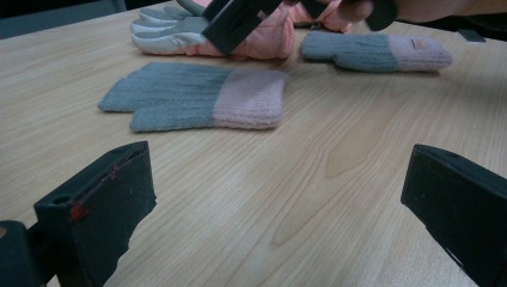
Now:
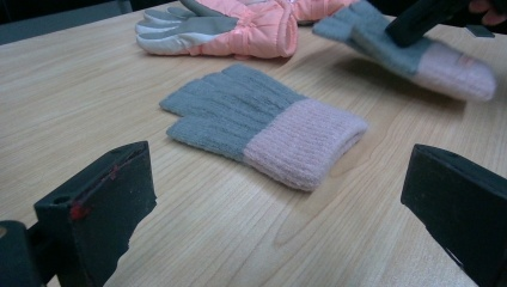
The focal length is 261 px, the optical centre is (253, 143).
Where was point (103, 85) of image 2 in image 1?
[98, 84]
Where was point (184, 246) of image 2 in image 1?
[182, 247]
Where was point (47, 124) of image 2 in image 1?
[40, 123]
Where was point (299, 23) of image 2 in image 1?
[295, 25]
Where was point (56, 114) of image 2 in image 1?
[50, 112]
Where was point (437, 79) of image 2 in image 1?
moved
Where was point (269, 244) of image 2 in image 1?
[267, 244]
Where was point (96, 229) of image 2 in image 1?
on the gripper
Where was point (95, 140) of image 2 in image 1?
[90, 139]
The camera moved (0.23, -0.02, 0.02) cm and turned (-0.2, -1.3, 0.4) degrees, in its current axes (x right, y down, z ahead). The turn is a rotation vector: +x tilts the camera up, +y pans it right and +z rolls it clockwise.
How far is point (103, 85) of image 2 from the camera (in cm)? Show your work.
In image 1: (98, 84)
Lens distortion: small
Without the rotation = (98, 84) rotated by (0.2, 1.3, -0.4) degrees = (105, 85)
Shift in x = 105 - 103 = 2 px, too small to triangulate
Depth by eye ≈ 26.6 cm
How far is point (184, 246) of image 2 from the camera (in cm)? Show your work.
In image 1: (182, 247)
Lens distortion: small
Without the rotation = (182, 247) rotated by (0.2, 1.3, -0.4) degrees = (189, 246)
Shift in x = 189 - 184 = 5 px, too small to triangulate
Depth by eye ≈ 13.3 cm
